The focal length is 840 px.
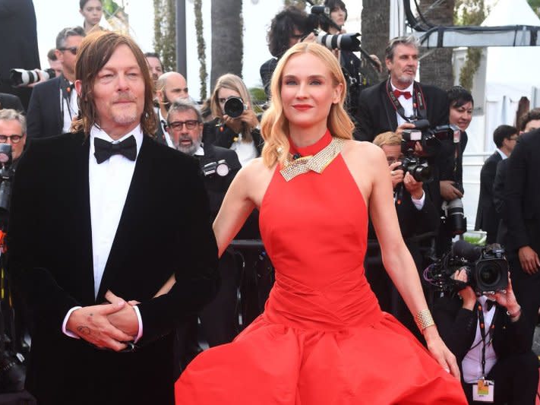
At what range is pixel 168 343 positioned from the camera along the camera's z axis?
301 cm

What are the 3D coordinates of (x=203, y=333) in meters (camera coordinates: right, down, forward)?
(-0.45, 0.90, 5.79)

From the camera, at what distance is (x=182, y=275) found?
2.92 metres

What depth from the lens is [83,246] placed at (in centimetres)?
282

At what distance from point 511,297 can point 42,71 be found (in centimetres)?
500

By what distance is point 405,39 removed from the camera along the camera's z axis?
6.38 metres

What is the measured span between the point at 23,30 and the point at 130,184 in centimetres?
637

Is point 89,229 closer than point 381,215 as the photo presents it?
Yes

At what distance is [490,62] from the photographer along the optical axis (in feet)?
54.4

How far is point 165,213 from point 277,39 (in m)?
3.96

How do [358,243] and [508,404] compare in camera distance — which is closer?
[358,243]

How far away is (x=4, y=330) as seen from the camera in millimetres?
5905

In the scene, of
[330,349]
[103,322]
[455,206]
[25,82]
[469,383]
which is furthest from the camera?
[25,82]

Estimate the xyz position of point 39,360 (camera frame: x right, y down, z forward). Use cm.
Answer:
(-79, 54, 287)

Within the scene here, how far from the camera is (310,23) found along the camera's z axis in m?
6.60

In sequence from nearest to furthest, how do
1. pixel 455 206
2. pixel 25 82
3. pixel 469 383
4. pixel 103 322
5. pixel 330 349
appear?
1. pixel 103 322
2. pixel 330 349
3. pixel 469 383
4. pixel 455 206
5. pixel 25 82

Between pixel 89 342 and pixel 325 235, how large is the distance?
42.3 inches

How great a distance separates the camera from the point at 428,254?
19.8ft

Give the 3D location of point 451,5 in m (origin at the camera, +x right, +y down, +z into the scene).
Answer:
(2.83, -3.06, 13.08)

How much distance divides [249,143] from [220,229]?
3.03 meters

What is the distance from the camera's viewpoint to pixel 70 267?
2824 millimetres

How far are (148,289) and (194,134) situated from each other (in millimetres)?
3216
